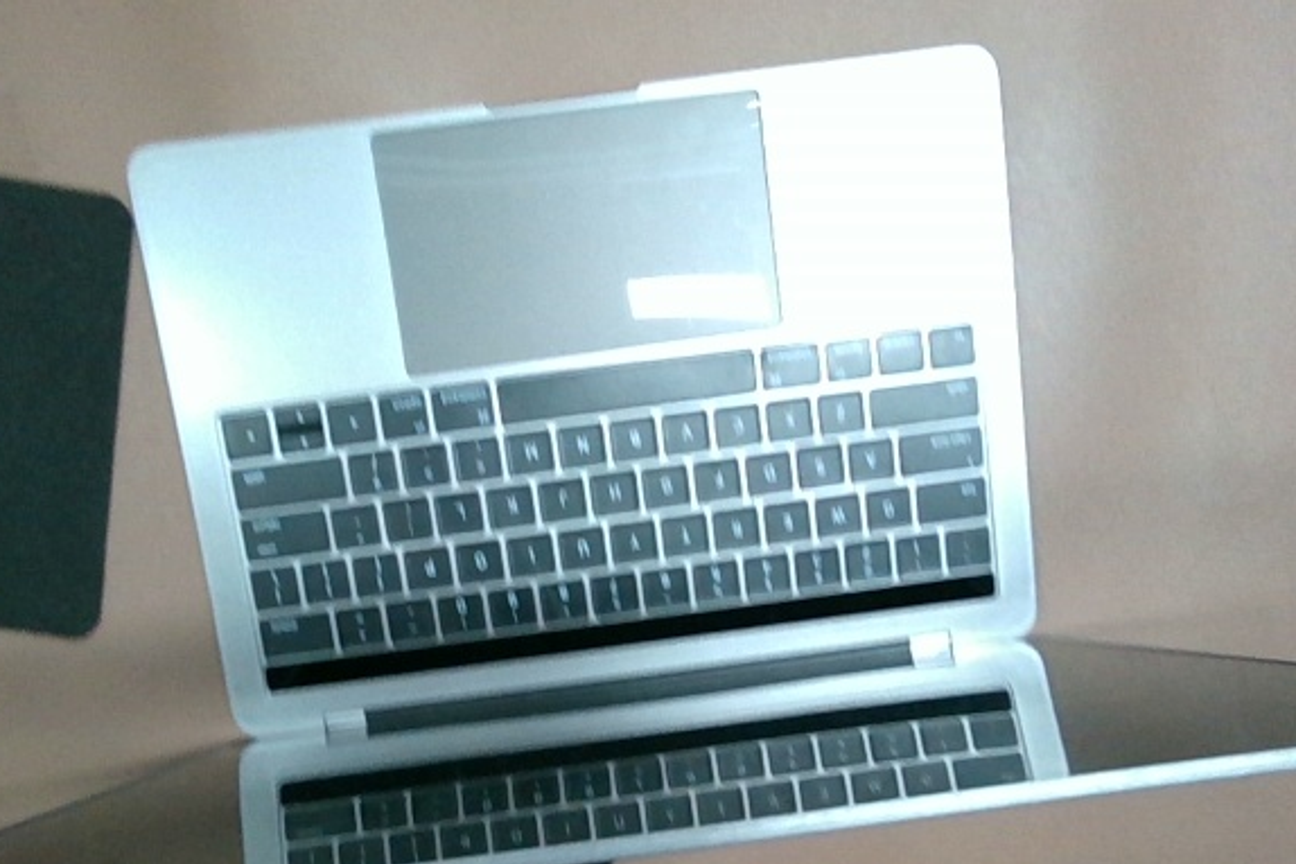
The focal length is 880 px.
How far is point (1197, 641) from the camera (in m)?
0.333
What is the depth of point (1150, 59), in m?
0.306
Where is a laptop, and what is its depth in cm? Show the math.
Location: (601, 422)
Edges: (198, 525), (1022, 423)
Span in pixels = √((1022 − 198)² + (525 − 423)²) = 830 px
Real span ≈ 30.0 cm
Distance = focal length × real span / span in pixels = 880 × 30.0 / 830 = 31.8 cm
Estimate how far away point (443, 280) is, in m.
0.305
